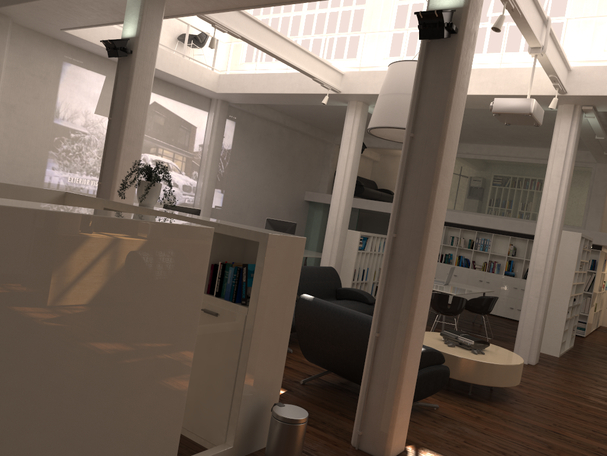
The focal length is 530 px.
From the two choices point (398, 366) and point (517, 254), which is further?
point (517, 254)

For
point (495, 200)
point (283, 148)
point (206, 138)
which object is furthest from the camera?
point (283, 148)

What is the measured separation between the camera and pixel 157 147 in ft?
46.8

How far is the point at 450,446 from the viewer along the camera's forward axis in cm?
546

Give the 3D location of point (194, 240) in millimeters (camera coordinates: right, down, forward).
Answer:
(-758, 88, 3642)

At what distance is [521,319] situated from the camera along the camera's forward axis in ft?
33.5

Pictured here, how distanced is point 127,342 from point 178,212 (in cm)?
227

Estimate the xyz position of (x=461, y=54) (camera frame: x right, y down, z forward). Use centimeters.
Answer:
(143, -157, 477)

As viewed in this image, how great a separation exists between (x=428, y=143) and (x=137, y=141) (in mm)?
4645

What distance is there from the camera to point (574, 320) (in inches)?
509

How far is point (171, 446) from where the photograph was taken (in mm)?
3770

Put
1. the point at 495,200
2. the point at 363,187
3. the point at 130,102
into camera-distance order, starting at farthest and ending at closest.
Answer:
the point at 363,187 > the point at 495,200 > the point at 130,102

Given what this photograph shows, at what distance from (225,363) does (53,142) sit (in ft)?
31.2

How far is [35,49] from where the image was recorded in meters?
11.3

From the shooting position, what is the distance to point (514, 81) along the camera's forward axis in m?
9.90

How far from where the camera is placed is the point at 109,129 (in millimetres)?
7661

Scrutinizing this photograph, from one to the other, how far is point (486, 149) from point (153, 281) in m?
15.7

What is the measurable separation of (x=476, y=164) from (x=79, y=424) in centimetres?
1635

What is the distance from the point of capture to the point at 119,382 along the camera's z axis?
331cm

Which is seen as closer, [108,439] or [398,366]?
[108,439]

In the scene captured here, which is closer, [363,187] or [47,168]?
[47,168]

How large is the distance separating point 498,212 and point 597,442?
37.4 ft

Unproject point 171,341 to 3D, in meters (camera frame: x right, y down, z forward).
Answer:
(-0.91, 0.78, 3.61)
